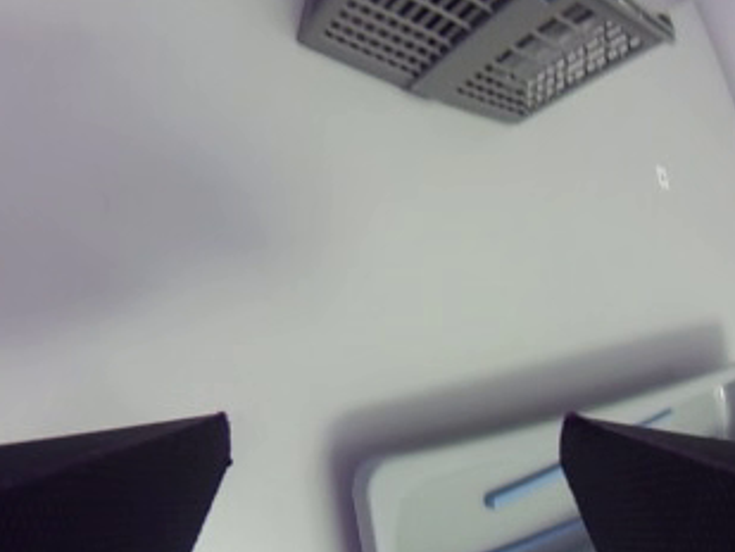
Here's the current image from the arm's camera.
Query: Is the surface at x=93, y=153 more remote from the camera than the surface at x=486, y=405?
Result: No.
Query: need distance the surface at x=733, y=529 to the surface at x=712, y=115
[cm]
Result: Approximately 59.6 cm.
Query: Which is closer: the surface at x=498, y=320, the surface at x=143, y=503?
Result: The surface at x=143, y=503.
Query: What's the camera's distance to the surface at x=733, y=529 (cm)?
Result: Approximately 4.5 cm.
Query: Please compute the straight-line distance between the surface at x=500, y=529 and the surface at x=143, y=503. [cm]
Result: Approximately 21.6 cm.
